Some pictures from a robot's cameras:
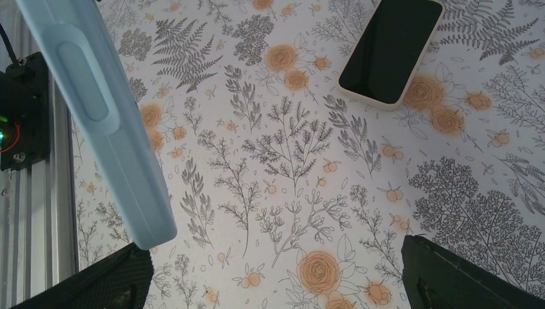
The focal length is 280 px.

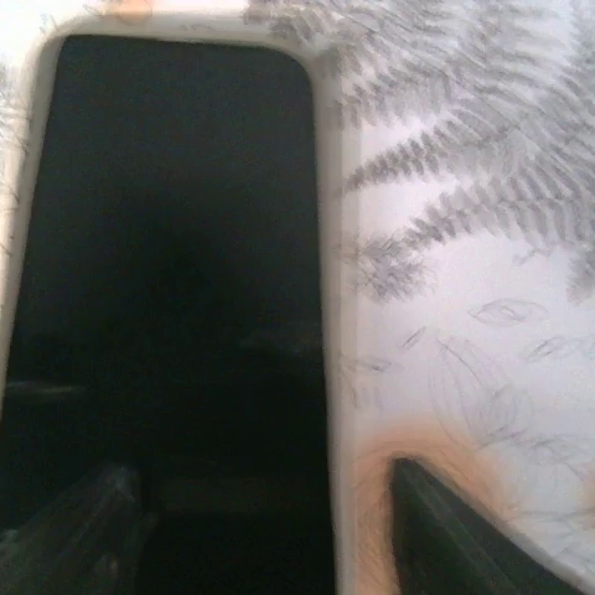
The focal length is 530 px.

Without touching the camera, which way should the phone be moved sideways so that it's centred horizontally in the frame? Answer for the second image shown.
right
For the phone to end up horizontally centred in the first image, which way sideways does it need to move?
left
